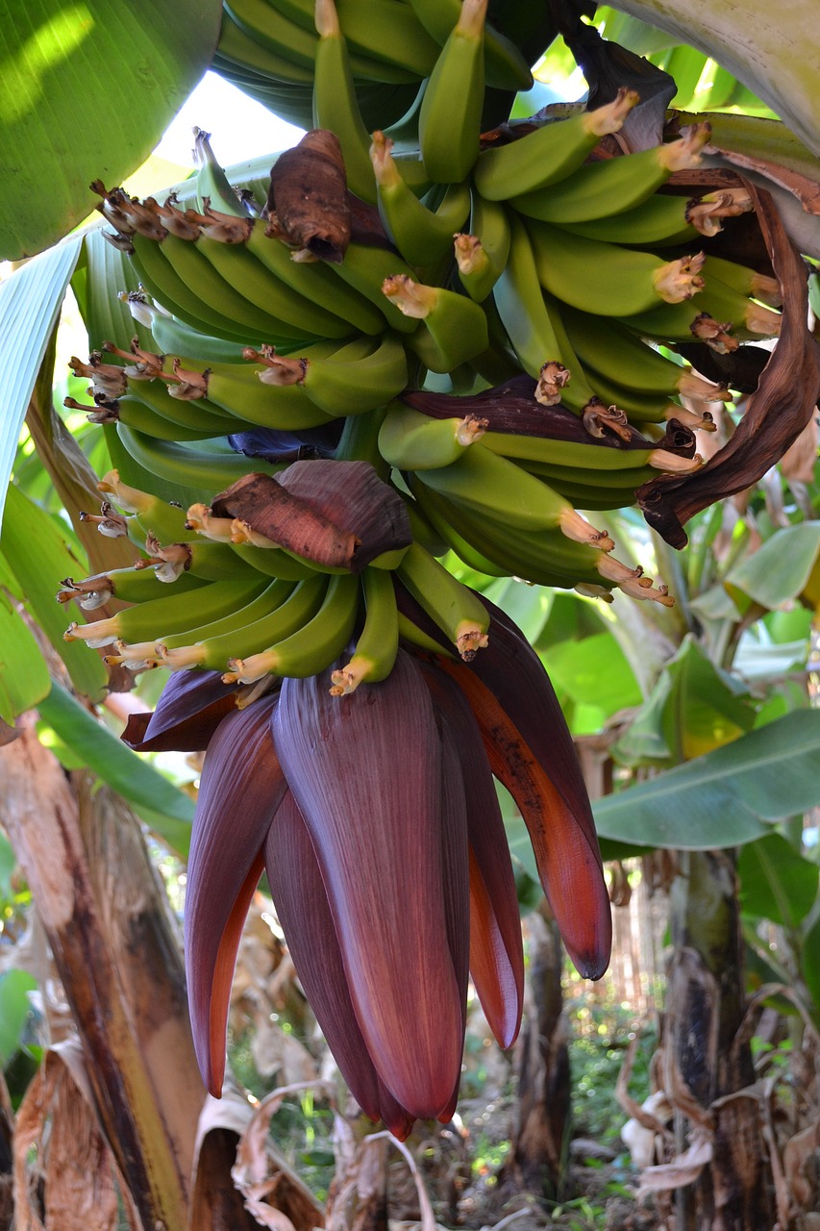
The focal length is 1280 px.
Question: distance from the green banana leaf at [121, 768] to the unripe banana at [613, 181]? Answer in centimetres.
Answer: 101.7 centimetres

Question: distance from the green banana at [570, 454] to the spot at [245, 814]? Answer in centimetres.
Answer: 29.7 centimetres

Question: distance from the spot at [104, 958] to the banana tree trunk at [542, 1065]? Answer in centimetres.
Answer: 182.7 centimetres

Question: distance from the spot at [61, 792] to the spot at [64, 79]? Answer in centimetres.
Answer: 103.8 centimetres

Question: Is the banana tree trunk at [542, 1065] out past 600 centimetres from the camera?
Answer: no

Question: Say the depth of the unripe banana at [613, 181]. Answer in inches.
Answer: 30.4 inches

